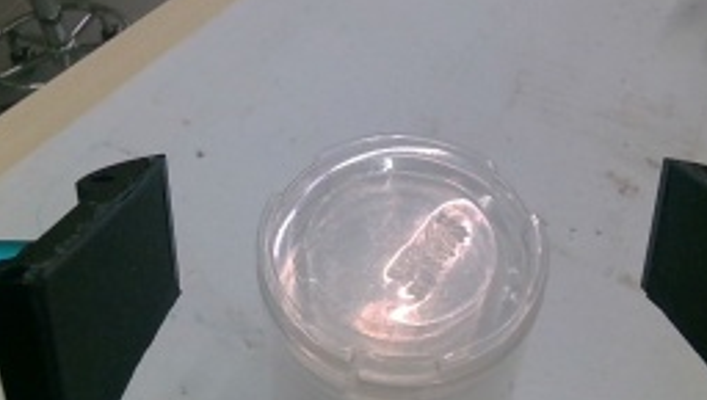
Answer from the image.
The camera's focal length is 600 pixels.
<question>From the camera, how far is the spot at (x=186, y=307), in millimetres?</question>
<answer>I'd say 303 millimetres.</answer>
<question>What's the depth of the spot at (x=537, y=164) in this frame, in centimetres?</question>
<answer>It's about 37.1 centimetres away.</answer>
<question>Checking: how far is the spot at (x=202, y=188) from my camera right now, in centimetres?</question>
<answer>35.5 centimetres.</answer>
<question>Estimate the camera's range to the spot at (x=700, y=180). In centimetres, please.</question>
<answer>9.0 centimetres.</answer>
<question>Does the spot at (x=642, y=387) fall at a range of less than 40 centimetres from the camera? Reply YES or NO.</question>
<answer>YES</answer>
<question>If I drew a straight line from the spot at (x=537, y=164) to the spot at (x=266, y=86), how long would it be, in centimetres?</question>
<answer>Estimated: 19.0 centimetres.</answer>
